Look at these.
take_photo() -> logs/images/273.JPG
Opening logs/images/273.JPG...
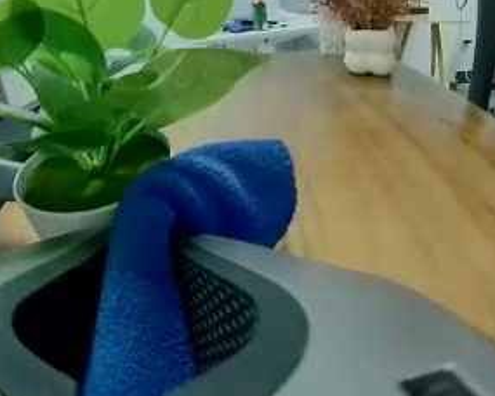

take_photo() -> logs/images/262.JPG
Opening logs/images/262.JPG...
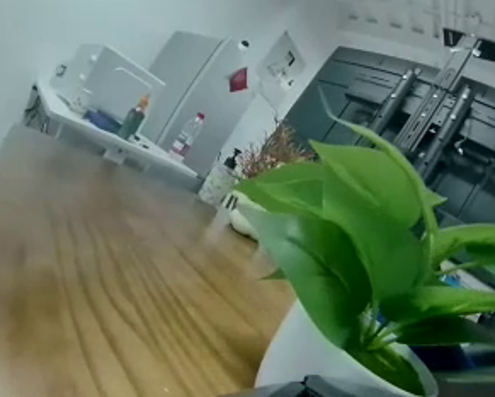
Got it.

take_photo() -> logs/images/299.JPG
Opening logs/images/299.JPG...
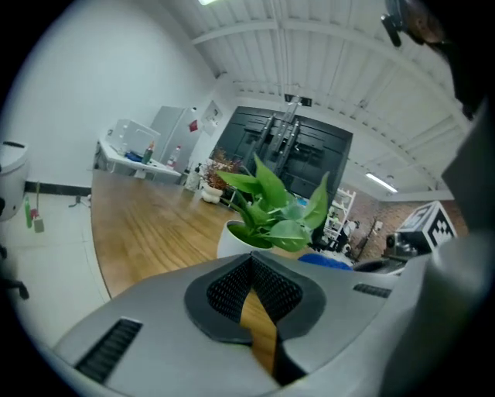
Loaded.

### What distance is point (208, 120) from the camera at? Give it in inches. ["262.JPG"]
Around 65.9 in.

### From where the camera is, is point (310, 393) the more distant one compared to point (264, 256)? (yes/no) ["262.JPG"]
No.

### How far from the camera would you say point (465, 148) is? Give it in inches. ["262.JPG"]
Around 26.3 in.

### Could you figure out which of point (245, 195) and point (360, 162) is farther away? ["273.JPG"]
Point (360, 162).

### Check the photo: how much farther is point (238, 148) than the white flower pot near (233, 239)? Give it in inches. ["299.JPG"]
Around 33.3 in.

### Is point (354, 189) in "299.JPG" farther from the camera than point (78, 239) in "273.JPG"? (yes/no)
Yes.

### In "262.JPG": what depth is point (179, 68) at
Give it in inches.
Around 62.7 in.

